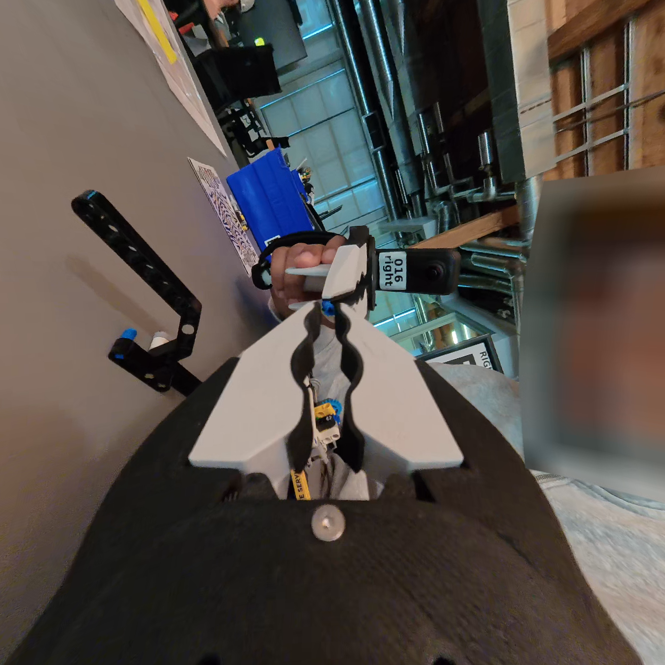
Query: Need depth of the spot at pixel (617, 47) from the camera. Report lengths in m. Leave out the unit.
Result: 2.12
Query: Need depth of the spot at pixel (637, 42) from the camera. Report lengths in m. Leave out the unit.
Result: 2.00
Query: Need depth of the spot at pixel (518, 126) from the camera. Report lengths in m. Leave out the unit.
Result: 2.19
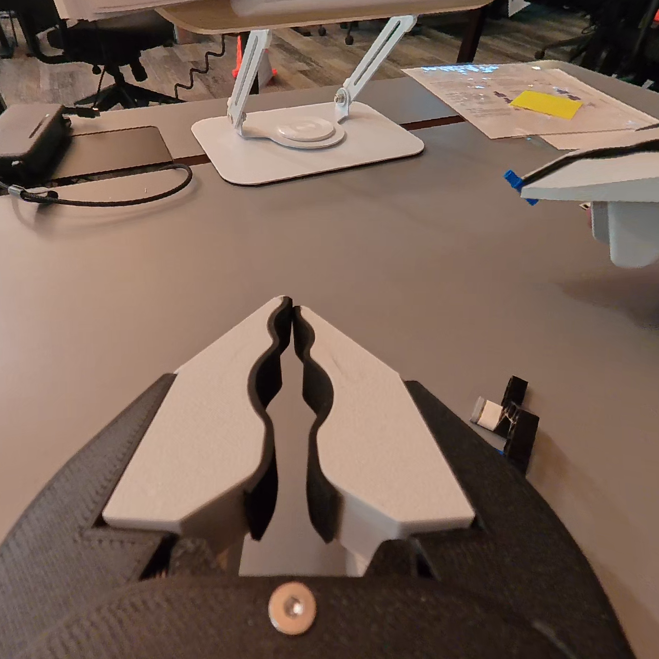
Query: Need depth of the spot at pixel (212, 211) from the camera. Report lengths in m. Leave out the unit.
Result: 0.33
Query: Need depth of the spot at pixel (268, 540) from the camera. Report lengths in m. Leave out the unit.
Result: 0.16
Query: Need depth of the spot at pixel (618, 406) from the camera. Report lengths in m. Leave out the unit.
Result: 0.23
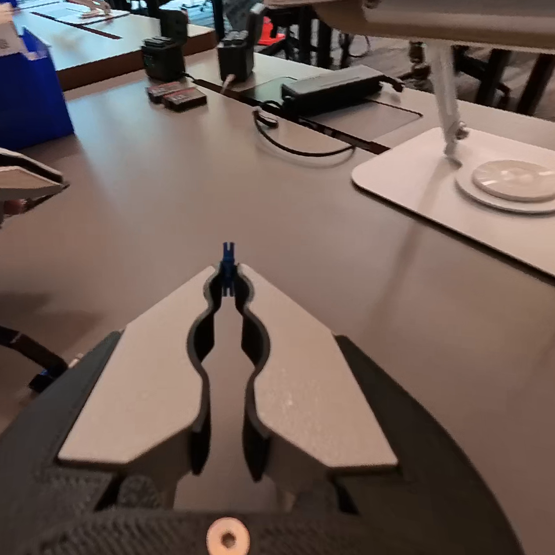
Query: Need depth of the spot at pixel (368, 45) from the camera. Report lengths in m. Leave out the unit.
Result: 3.36
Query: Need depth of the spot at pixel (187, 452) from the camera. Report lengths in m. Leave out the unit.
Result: 0.07
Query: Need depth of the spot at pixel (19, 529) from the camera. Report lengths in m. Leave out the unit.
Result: 0.05
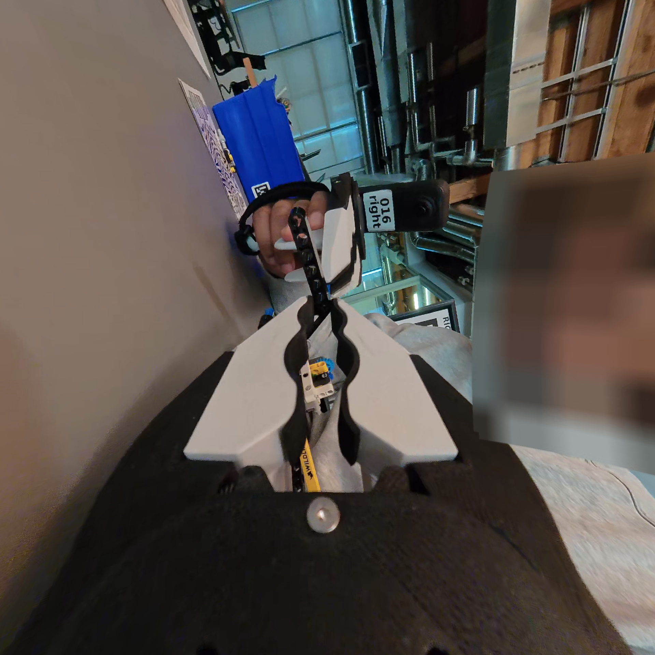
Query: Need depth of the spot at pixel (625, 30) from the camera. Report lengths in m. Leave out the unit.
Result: 1.95
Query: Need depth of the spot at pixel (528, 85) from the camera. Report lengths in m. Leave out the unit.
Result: 2.10
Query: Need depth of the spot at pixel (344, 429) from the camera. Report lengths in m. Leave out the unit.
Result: 0.08
